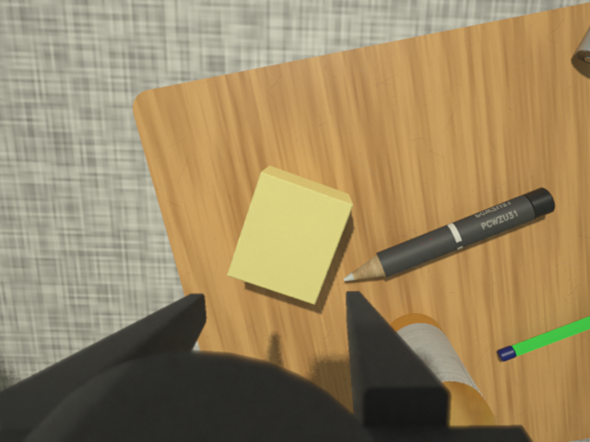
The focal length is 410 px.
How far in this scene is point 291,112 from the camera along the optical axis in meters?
0.254

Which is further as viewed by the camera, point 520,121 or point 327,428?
point 520,121

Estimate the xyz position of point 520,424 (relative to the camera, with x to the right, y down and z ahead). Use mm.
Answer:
(166, 149, 293)

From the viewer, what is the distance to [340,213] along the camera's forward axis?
0.225 metres

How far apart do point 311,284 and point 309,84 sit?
0.120m

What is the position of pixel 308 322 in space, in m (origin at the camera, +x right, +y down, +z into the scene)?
(0.010, 0.070, 0.284)

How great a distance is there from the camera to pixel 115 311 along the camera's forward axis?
0.959 feet

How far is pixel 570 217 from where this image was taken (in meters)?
0.258

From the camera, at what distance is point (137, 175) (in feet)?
0.887

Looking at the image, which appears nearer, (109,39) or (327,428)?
(327,428)

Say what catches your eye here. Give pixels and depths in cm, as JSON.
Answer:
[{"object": "bottle", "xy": [445, 368], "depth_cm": 21.3}, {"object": "pencil", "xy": [568, 330], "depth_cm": 26.7}, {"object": "box", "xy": [290, 235], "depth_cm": 23.0}, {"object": "marker", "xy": [457, 235], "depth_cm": 24.8}]

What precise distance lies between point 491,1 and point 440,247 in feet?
0.486

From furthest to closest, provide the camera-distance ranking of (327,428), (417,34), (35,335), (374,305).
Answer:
(35,335) → (374,305) → (417,34) → (327,428)

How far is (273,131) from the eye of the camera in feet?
0.844

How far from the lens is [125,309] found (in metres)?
0.292

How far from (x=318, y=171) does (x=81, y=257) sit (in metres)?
0.167

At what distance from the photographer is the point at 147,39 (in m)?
0.252

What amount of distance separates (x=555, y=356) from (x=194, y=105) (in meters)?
0.297
